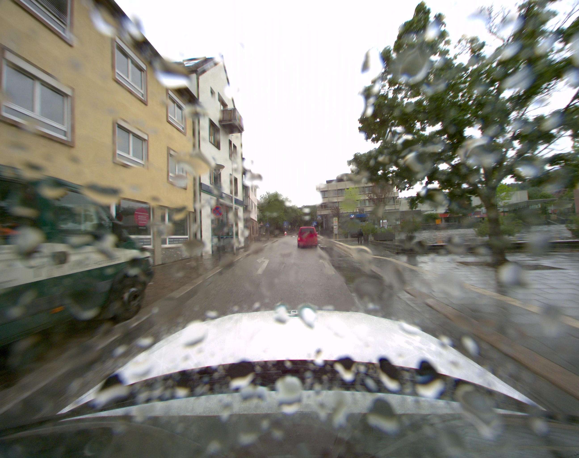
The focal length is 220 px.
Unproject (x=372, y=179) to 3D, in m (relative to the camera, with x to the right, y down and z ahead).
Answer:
(3.77, -2.28, 10.31)

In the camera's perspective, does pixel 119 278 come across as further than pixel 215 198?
No

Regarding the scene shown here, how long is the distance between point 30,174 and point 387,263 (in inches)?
381

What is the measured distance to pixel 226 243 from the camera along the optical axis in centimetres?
1802

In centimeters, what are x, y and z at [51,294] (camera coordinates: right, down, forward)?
(-288, 78, 257)

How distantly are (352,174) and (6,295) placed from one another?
10243mm

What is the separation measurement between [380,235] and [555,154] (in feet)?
42.5

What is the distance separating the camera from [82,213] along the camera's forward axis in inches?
115

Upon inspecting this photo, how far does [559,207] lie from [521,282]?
359 feet

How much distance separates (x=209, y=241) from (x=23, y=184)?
526 inches

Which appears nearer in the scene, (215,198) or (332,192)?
(215,198)

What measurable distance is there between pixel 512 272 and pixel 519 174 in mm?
3088

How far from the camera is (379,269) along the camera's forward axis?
8075mm

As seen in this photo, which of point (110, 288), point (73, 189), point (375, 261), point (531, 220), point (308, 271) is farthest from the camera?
point (531, 220)

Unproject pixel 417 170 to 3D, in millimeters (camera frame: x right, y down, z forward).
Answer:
(5291, -2423, 9241)

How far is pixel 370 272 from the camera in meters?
7.68

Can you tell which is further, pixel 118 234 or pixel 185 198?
pixel 185 198

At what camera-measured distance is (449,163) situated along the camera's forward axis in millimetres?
8242

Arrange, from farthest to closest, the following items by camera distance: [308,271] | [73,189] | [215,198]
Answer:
[215,198] > [308,271] > [73,189]

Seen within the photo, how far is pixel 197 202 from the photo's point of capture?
14023 millimetres

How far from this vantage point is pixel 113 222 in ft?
11.4

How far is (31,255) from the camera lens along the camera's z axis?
95.0 inches

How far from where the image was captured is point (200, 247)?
14081 mm
